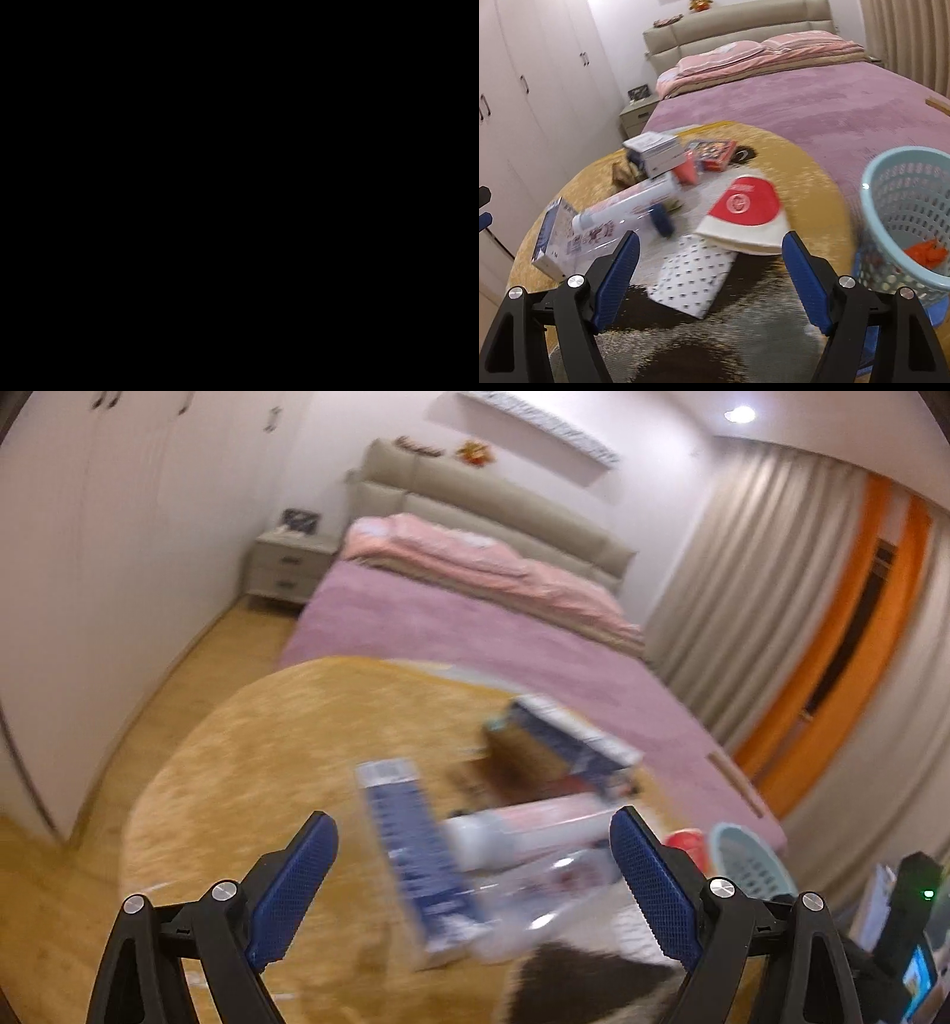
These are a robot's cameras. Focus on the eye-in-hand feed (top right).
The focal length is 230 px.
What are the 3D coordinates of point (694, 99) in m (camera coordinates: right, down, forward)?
(-0.122, -0.552, 1.312)

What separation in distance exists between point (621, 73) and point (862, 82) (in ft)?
7.188

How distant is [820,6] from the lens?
58.82 inches

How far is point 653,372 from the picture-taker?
148mm

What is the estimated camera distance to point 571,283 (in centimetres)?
6.7

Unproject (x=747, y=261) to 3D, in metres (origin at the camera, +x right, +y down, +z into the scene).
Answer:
(0.032, 0.068, 0.215)

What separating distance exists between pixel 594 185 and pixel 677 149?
0.808ft

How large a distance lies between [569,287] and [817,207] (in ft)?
0.780

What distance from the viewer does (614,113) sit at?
2.008 metres

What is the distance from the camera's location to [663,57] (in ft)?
5.953

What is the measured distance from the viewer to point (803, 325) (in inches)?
6.02

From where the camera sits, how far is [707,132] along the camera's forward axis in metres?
0.433

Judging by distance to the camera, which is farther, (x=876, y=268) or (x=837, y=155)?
(x=837, y=155)

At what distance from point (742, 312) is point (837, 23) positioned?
8.731 ft

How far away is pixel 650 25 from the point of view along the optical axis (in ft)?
5.741

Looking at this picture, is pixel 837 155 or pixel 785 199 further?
pixel 837 155

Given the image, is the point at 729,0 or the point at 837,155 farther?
the point at 729,0

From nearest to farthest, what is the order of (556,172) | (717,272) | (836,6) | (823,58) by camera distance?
(717,272)
(556,172)
(823,58)
(836,6)

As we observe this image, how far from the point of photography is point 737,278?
0.204 metres

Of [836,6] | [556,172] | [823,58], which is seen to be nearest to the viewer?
[556,172]

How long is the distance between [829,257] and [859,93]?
101.2 centimetres

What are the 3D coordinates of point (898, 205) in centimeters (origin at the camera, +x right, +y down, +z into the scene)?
(34.9, 3.2, 33.5)

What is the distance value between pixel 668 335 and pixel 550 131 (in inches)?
56.88
